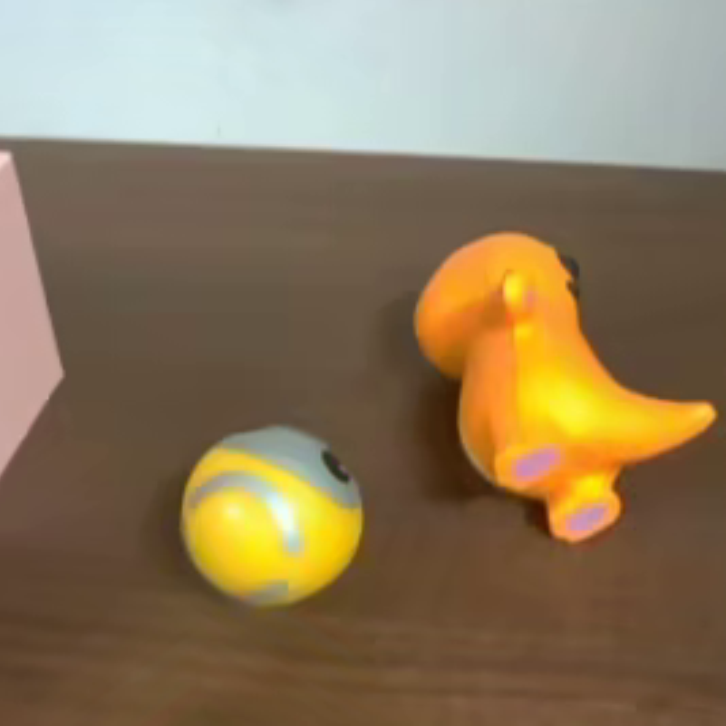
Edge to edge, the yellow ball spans 2.3 inches.
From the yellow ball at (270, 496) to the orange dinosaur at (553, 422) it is 4.0 inches.
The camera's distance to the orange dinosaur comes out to 12.1 inches.
